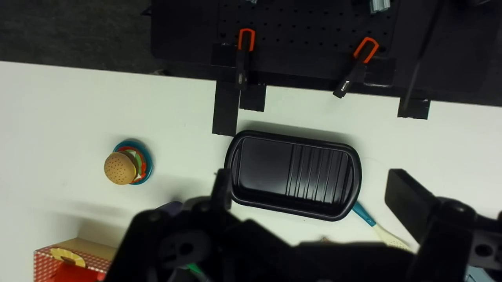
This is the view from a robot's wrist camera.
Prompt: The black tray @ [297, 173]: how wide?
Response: 6.0 in

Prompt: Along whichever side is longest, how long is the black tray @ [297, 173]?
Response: 10.2 in

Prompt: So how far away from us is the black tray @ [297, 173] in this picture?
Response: 22.6 in

